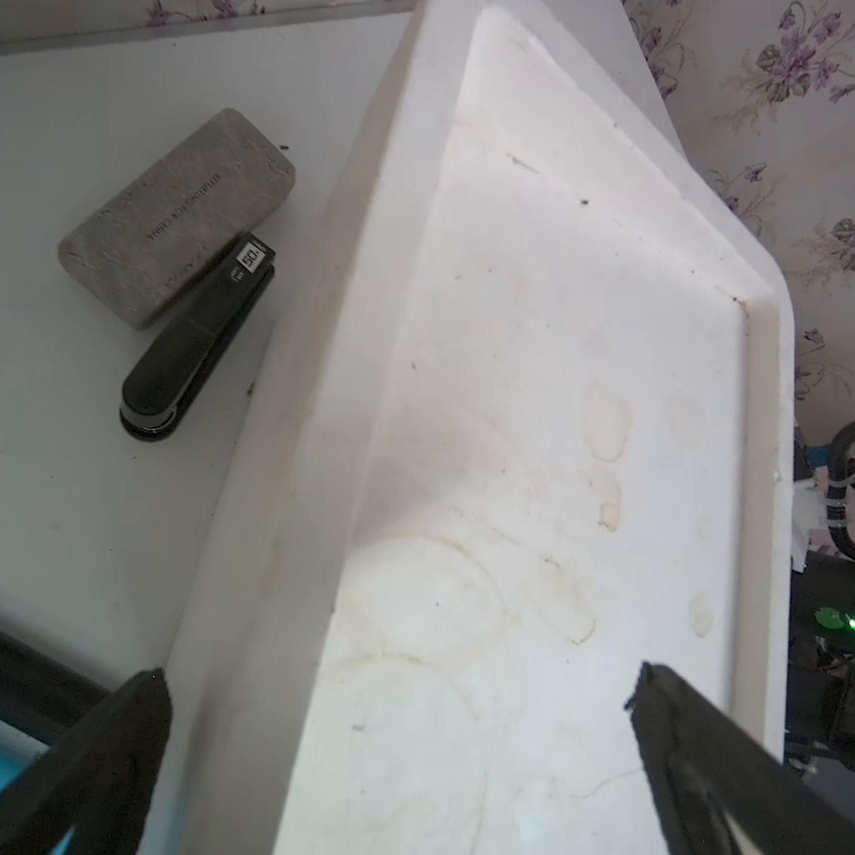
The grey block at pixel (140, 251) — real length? That's around 16.0 centimeters.
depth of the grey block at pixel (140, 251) Somewhere near 31.1 centimeters.
